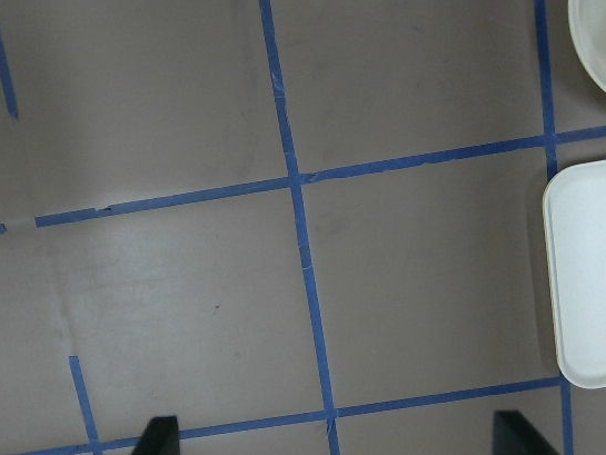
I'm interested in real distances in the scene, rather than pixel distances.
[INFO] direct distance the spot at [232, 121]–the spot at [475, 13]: 23.5 cm
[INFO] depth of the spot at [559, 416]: 52.2 cm
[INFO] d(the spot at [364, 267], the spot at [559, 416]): 25.7 cm
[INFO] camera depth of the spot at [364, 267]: 49.6 cm
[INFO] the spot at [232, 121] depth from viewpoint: 47.2 cm
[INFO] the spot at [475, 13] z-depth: 45.5 cm
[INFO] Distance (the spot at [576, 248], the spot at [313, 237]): 25.1 cm
